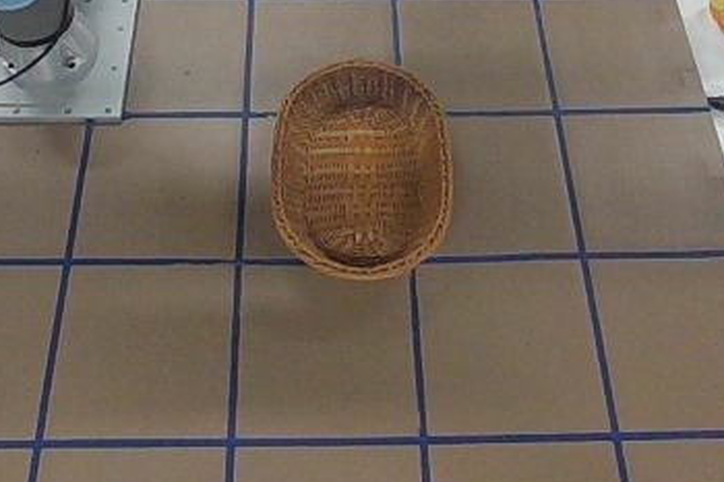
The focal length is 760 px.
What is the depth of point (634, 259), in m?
1.059
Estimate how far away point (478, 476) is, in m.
0.926
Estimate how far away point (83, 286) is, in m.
1.049
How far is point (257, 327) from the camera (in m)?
1.017
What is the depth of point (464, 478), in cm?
92.5
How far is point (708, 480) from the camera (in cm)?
91.9
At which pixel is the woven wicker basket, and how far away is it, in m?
(363, 176), 1.106 m
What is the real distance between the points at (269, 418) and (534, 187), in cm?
49.8
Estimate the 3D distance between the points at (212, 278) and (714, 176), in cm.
74.5
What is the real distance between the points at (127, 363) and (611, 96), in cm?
81.8
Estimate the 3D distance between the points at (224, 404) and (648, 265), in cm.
60.3
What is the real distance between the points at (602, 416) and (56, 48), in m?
0.909
